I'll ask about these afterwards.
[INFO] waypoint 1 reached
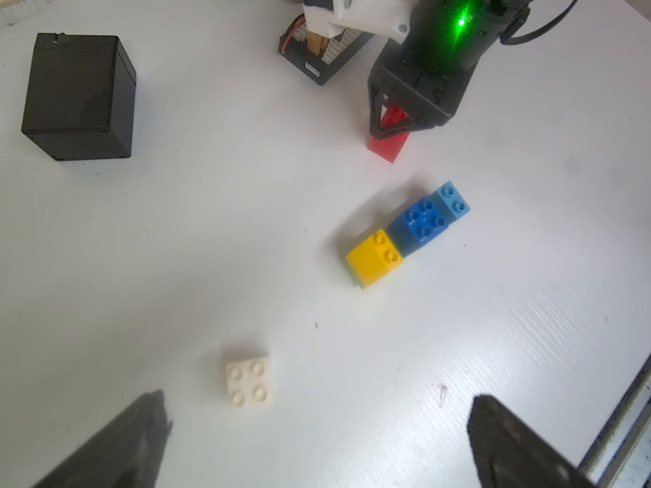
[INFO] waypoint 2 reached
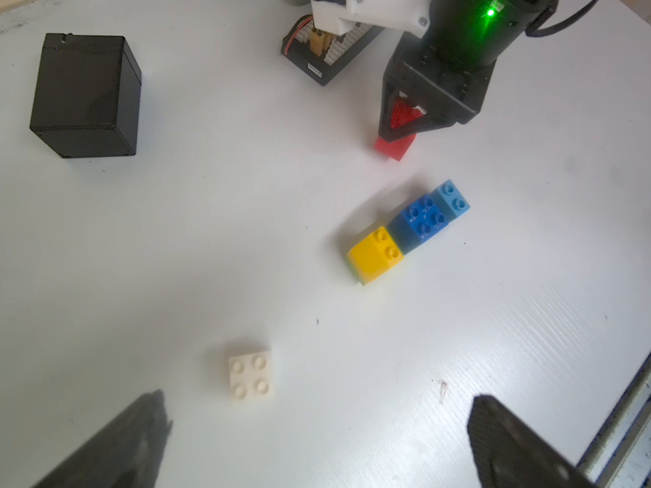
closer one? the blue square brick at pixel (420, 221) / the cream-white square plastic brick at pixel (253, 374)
the cream-white square plastic brick

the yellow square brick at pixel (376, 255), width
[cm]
4.4 centimeters

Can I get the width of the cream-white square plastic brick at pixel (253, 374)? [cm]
3.1 centimeters

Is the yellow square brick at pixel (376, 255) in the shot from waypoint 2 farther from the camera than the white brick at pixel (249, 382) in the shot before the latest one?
yes

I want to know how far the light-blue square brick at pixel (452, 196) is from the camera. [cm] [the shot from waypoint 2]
28.5 centimeters

